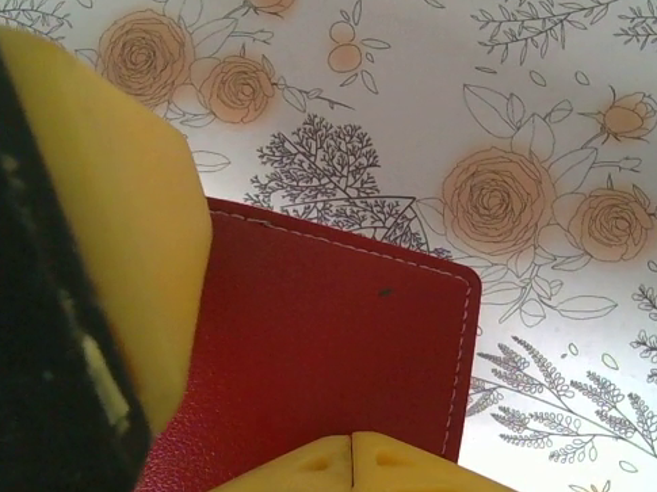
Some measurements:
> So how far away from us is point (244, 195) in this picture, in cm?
20.3 cm
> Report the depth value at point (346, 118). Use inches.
7.9 in
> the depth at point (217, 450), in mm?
105 mm
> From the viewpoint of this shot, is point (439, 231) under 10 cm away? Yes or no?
No
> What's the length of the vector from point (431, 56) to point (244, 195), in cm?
8.7 cm
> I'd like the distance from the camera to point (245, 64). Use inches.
8.1 in
